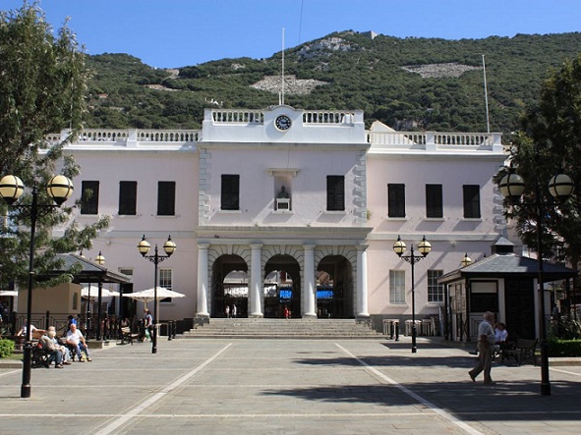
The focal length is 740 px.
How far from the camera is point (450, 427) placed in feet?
33.0

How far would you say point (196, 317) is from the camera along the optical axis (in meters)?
39.0

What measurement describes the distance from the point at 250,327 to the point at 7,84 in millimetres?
18980

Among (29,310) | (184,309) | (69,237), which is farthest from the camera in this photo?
(184,309)

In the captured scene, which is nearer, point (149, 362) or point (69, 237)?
point (149, 362)

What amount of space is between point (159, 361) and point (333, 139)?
73.7 feet

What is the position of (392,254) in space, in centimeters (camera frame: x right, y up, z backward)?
(583, -213, -4209)

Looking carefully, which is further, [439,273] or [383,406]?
[439,273]

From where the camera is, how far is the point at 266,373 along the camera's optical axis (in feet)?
59.3

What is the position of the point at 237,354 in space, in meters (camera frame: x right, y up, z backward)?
(-1.78, -4.62, -24.77)

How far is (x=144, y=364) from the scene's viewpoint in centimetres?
2076

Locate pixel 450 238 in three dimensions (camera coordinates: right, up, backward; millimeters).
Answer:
(9154, -1179, -42144)

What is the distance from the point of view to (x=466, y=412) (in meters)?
11.4

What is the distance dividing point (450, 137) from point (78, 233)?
25.9m

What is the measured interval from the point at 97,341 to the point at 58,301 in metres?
2.27

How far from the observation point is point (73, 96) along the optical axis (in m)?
25.0

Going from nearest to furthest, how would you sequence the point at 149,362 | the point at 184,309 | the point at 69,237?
the point at 149,362 < the point at 69,237 < the point at 184,309

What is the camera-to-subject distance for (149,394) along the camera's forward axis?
45.8 feet

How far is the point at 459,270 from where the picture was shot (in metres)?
27.2

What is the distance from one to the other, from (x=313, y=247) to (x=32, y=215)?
26396mm

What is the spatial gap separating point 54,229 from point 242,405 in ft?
101

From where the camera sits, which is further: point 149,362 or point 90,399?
point 149,362

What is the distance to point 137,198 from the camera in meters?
41.6
